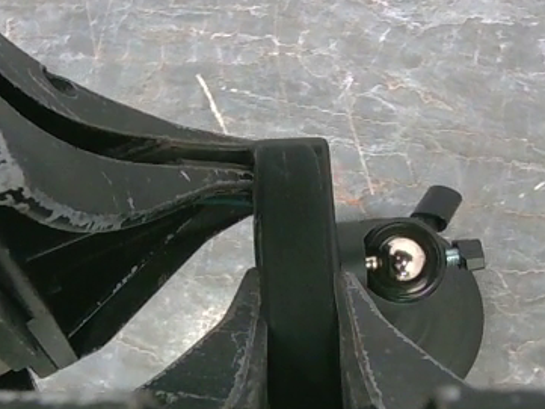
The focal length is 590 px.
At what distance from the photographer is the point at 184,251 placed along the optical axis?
17.8 cm

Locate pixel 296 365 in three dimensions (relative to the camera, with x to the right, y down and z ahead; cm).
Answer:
(0.4, 2.8, 10.1)

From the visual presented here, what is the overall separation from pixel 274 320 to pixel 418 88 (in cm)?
30.3

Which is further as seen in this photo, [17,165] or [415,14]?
[415,14]

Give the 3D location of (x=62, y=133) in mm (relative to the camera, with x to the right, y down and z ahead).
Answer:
(-43, -15, 124)

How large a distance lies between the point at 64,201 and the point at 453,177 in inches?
11.87

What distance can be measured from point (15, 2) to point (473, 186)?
34.9cm

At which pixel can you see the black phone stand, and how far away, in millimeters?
(441, 317), 313 millimeters

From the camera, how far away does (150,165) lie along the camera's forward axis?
0.457 feet

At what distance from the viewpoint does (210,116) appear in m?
0.394

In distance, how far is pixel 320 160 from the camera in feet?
0.376

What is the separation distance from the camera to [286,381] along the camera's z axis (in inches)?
3.95

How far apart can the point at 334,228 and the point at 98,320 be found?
0.081m

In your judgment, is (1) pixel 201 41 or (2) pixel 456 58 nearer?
(2) pixel 456 58

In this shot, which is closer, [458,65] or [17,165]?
[17,165]

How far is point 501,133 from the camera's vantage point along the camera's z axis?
36.3 cm

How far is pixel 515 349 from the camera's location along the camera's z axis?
0.327 meters

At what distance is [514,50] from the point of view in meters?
0.376
